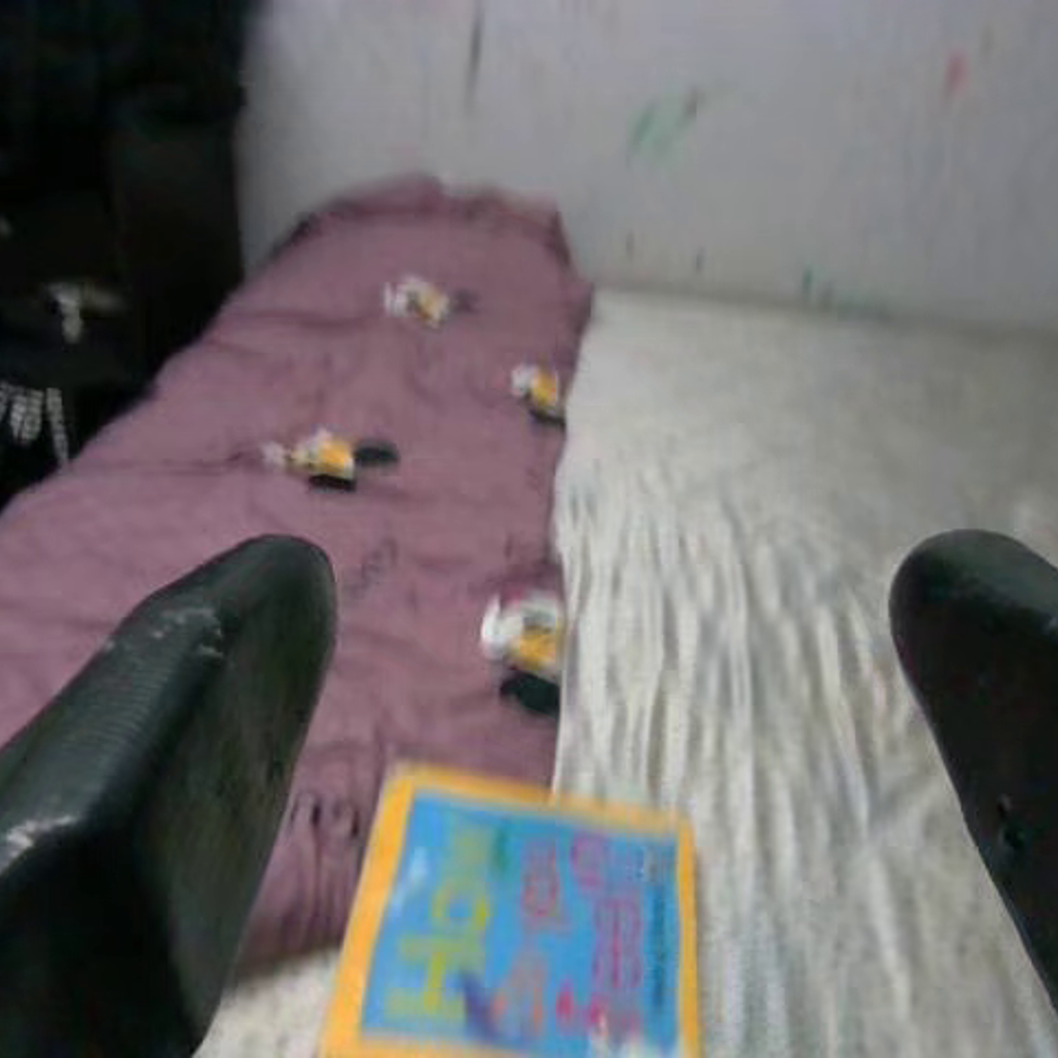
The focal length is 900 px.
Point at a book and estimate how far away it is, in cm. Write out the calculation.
Location: (521, 942)
Edges: (353, 911), (695, 911)
Size in the image = 695 − 353 = 342 px
Actual size ≈ 18.5 cm
Distance from the camera = focal length × actual size / size in the image = 900 × 18.5 / 342 = 48.7 cm
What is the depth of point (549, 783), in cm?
58.7
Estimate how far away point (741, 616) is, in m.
0.76
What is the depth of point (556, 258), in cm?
135.9
